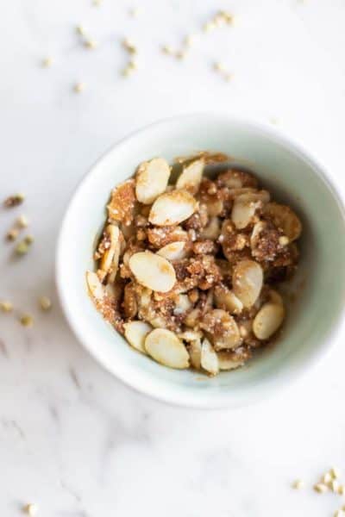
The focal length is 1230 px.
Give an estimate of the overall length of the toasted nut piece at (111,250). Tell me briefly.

It measures roughly 1.7 cm.

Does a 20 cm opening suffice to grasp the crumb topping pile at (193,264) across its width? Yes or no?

yes

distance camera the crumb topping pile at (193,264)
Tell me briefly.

43.5 cm, roughly.

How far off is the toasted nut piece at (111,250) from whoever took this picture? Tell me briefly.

I'd estimate 43.3 cm.

